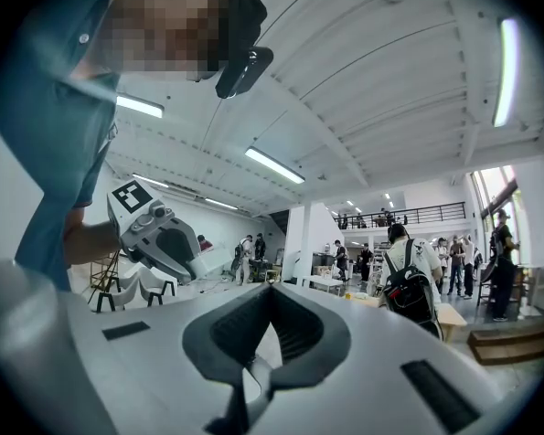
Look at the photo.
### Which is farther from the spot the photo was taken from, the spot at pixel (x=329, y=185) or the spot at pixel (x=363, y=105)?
The spot at pixel (x=329, y=185)

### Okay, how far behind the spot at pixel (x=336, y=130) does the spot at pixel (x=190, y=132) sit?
0.32 meters

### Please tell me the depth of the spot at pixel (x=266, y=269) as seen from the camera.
4.05 meters

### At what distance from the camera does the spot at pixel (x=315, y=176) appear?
2.81 meters

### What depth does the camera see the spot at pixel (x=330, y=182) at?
2.92 meters

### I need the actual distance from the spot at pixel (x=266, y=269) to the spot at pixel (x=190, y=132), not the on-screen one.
3.87 meters

